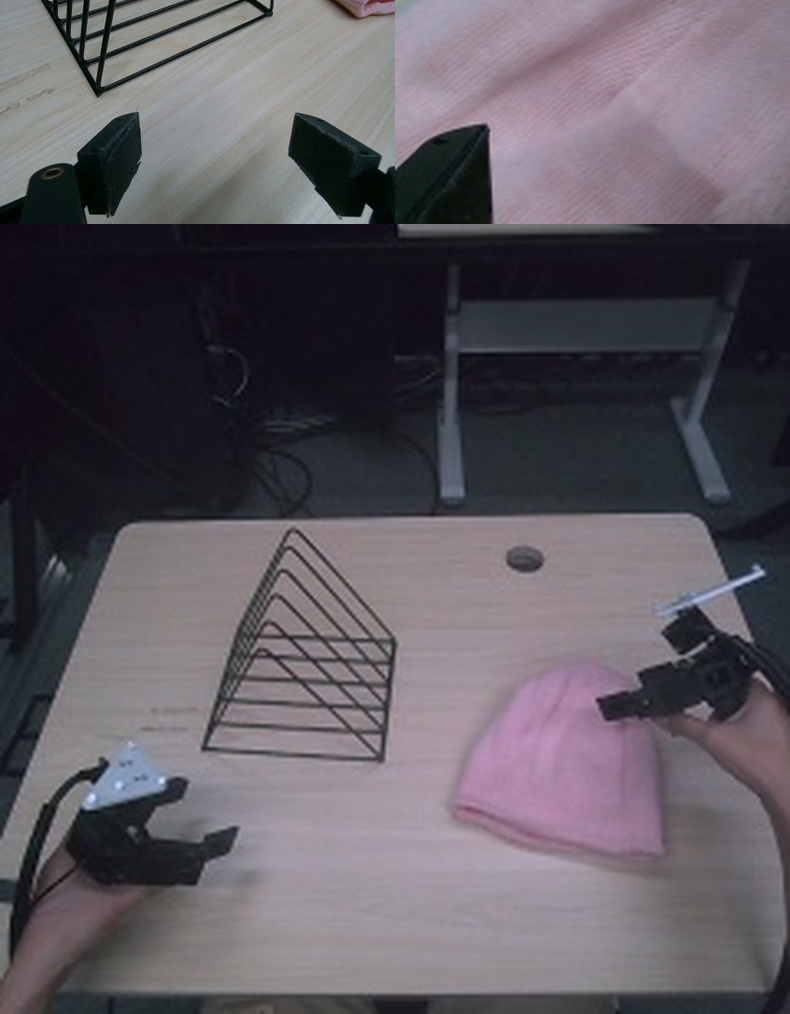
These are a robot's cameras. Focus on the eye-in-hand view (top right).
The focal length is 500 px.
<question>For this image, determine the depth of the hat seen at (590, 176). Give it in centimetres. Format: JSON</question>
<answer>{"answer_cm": 15.1}</answer>
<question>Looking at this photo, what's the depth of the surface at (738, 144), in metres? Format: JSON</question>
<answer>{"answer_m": 0.133}</answer>
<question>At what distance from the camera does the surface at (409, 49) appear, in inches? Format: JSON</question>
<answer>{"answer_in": 6.7}</answer>
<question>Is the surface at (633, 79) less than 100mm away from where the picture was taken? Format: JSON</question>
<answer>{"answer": false}</answer>
